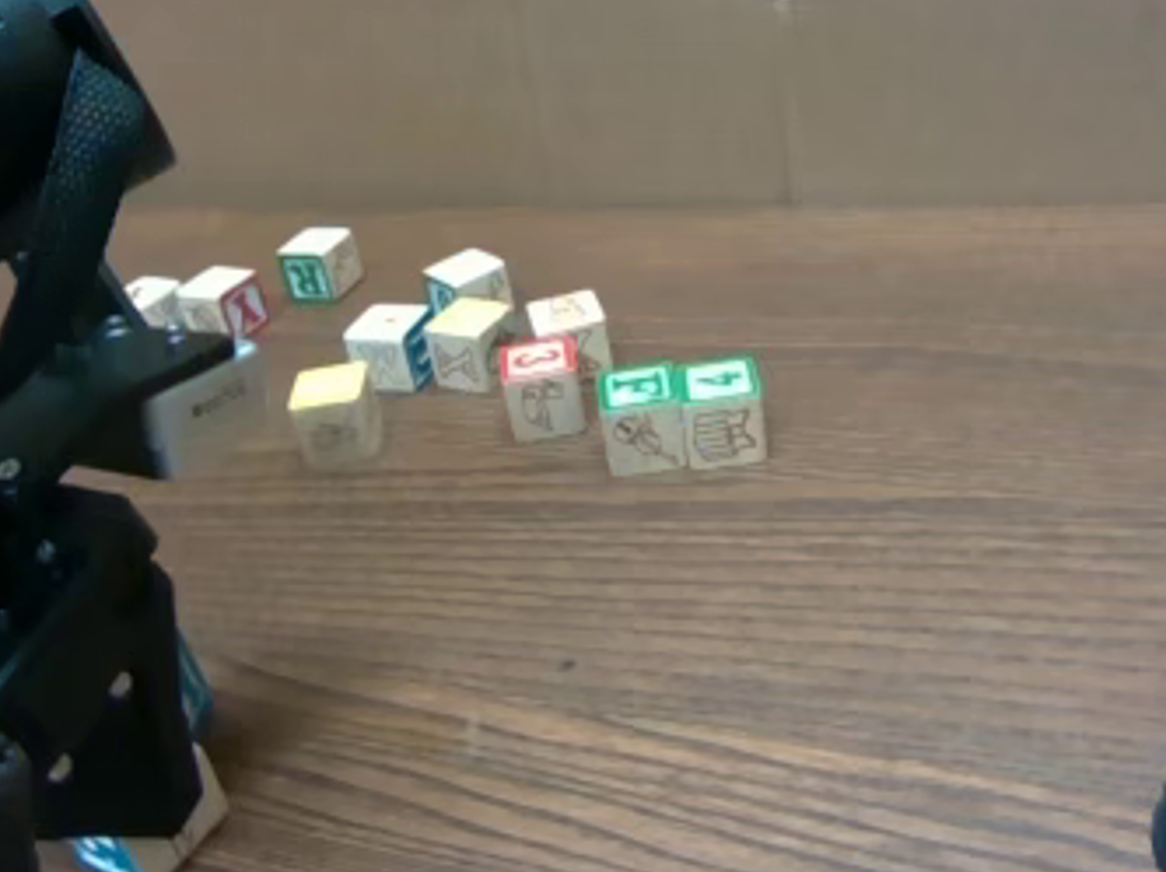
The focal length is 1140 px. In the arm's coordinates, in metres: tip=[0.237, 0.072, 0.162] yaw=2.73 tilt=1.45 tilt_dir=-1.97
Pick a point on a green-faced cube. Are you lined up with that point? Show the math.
Green-faced cube: at (639, 390)
Going straight down, the gripper lands: below the image
Gap right in the image ~ -0.016 m
Gap up in the image ~ 0.304 m
Image right, in the arm's axes = (cos(yaw), sin(yaw)) = (cos(2.73), sin(2.73)) = (-0.916, 0.400)
Image up, in the arm's axes = (-sin(yaw), cos(yaw)) = (-0.400, -0.916)
Move = gap right * image right + gap up * image up = -0.016 * (-0.916, 0.400) + 0.304 * (-0.400, -0.916) = (-0.107, -0.285) m
Goal = tip + move = (0.237, 0.072) + (-0.107, -0.285) = (0.130, -0.213) m
Distance to move = sqrt((-0.107)**2 + (-0.285)**2) = 0.304 m
Lined up (within 0.02 m)? 0.304 >= 0.02, so no
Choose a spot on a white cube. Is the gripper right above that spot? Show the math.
White cube: at (568, 316)
Going straight down, the gripper lands: below the image
Gap right in the image ~ -0.046 m
Gap up in the image ~ 0.373 m
Image right, in the arm's axes = (cos(yaw), sin(yaw)) = (cos(2.73), sin(2.73)) = (-0.916, 0.400)
Image up, in the arm's axes = (-sin(yaw), cos(yaw)) = (-0.400, -0.916)
Move = gap right * image right + gap up * image up = -0.046 * (-0.916, 0.400) + 0.373 * (-0.400, -0.916) = (-0.107, -0.360) m
Goal = tip + move = (0.237, 0.072) + (-0.107, -0.360) = (0.130, -0.288) m
Distance to move = sqrt((-0.107)**2 + (-0.360)**2) = 0.376 m
Lined up (within 0.02 m)? 0.376 >= 0.02, so no
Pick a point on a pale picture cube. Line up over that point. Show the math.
Pale picture cube: at (544, 390)
Going straight down, the gripper lands: below the image
Gap right in the image ~ -0.056 m
Gap up in the image ~ 0.325 m
Image right, in the arm's axes = (cos(yaw), sin(yaw)) = (cos(2.73), sin(2.73)) = (-0.916, 0.400)
Image up, in the arm's axes = (-sin(yaw), cos(yaw)) = (-0.400, -0.916)
Move = gap right * image right + gap up * image up = -0.056 * (-0.916, 0.400) + 0.325 * (-0.400, -0.916) = (-0.079, -0.320) m
Goal = tip + move = (0.237, 0.072) + (-0.079, -0.320) = (0.158, -0.248) m
Distance to move = sqrt((-0.079)**2 + (-0.320)**2) = 0.330 m
Lined up before the move (within 0.02 m)? 0.330 >= 0.02, so no
